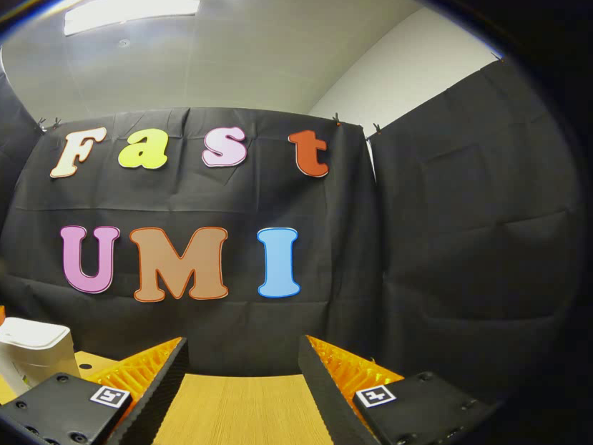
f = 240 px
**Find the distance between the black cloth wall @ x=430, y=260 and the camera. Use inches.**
~29.6 inches.

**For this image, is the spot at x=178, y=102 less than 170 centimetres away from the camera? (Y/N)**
N.

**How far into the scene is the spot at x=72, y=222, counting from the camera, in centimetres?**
~62.3 centimetres.

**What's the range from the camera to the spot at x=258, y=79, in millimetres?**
~1960 millimetres.

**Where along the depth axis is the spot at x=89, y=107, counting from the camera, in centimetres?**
~160.6 centimetres.

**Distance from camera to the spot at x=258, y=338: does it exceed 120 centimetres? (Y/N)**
N.

